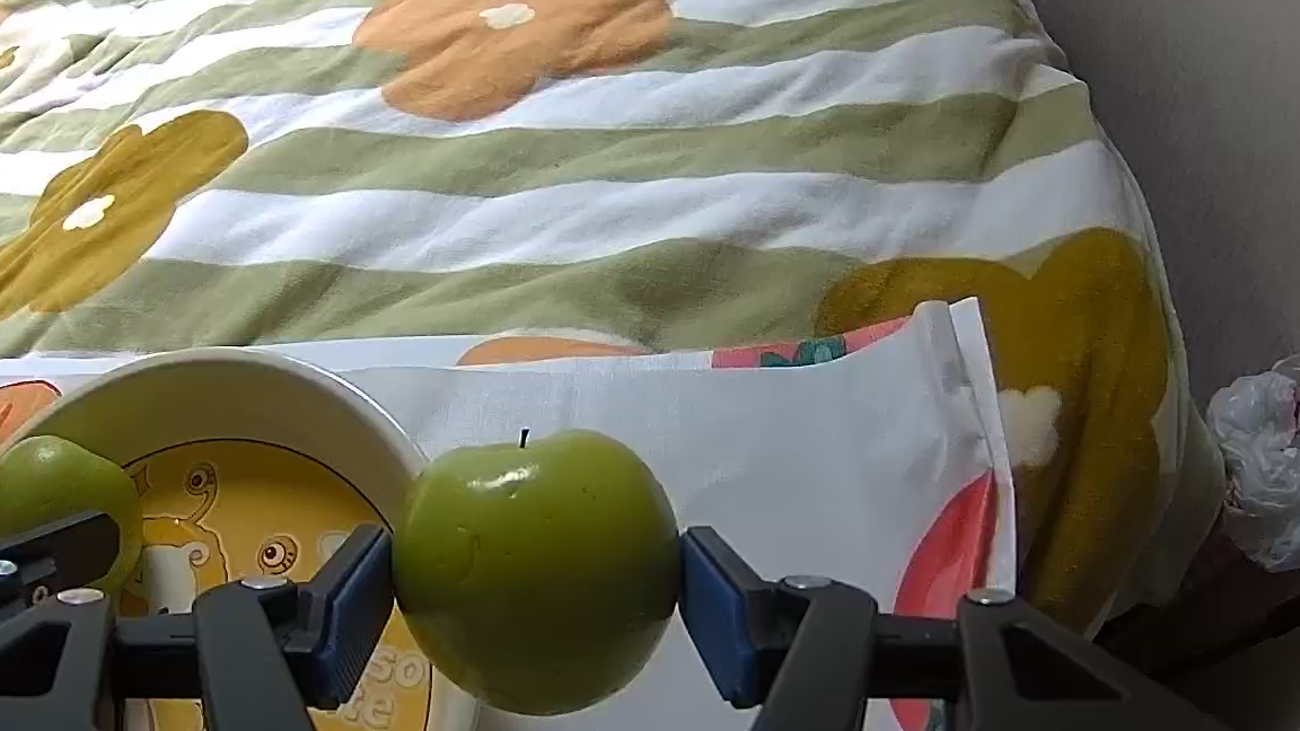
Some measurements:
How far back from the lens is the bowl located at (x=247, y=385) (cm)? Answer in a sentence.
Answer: In this image, the depth of the bowl located at (x=247, y=385) is roughly 25.5 cm.
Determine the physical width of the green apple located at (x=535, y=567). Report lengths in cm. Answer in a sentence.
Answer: The span of the green apple located at (x=535, y=567) from edge to edge is 4.5 cm.
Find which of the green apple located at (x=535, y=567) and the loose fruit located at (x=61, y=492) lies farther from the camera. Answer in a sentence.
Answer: Of the green apple located at (x=535, y=567) and the loose fruit located at (x=61, y=492), the one sitting further away is the loose fruit.
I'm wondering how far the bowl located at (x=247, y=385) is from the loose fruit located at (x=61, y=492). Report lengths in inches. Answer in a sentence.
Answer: The vector from the loose fruit located at (x=61, y=492) to the bowl located at (x=247, y=385) has a length of 2.7 in.
